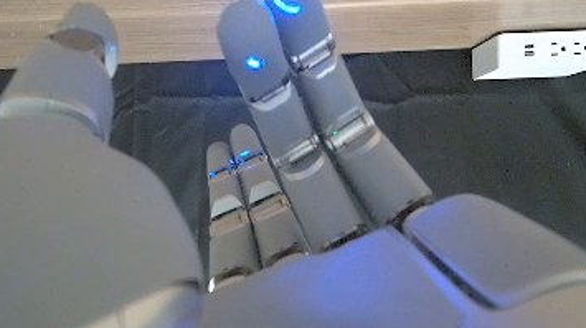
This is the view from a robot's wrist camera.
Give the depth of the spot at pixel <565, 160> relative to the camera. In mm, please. 547
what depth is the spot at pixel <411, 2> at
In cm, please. 39.2
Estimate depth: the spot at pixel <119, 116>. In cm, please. 54.4
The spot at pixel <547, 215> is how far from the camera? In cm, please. 54.2
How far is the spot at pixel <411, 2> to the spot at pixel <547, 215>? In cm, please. 35.9
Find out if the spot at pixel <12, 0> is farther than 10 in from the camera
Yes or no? yes
